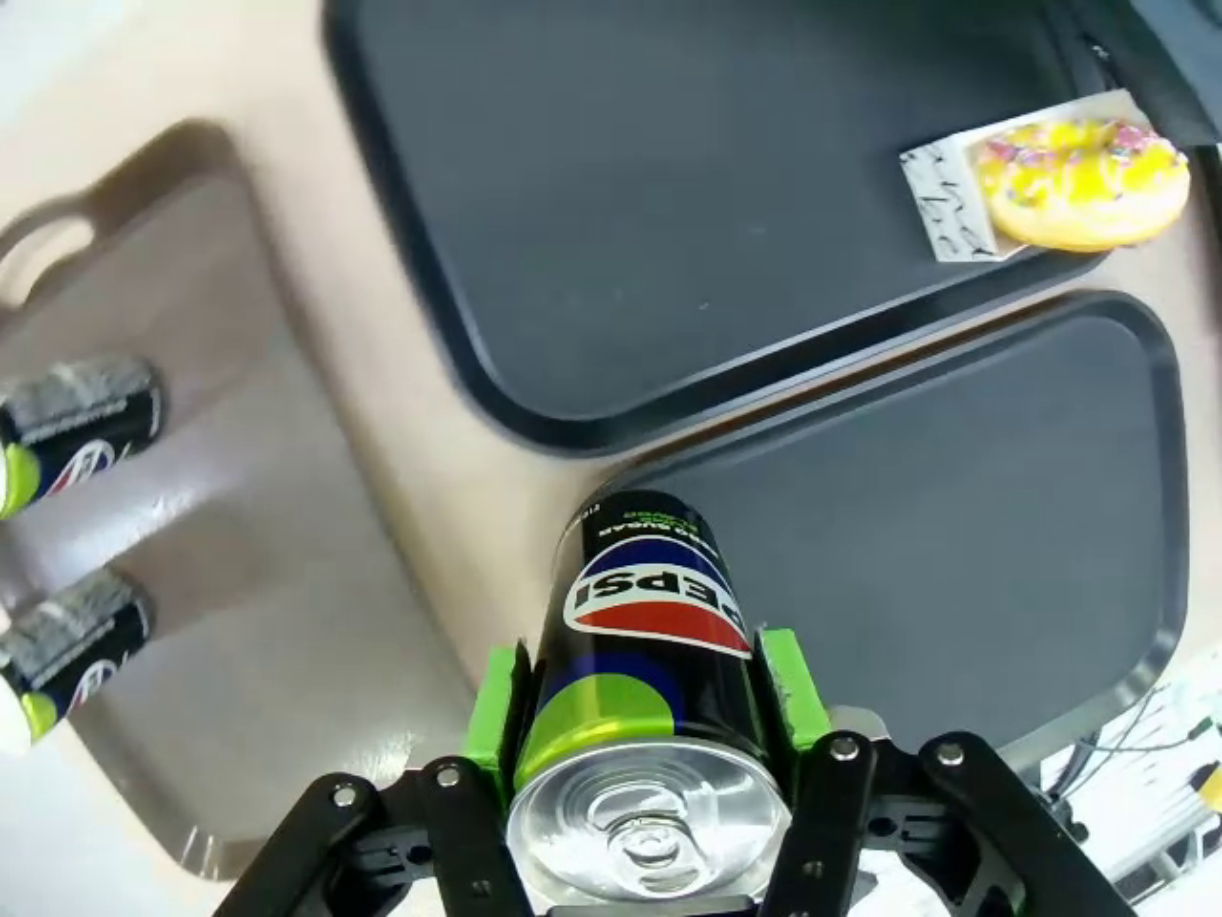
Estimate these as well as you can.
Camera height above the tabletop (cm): 29.1
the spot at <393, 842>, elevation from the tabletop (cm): 21.9
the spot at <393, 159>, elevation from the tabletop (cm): 0.0
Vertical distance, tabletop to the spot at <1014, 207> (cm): 6.3
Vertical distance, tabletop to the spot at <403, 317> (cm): 0.0
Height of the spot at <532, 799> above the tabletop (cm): 21.3
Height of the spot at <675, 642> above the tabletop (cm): 18.5
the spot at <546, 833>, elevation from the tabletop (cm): 21.2
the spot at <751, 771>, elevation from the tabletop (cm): 21.2
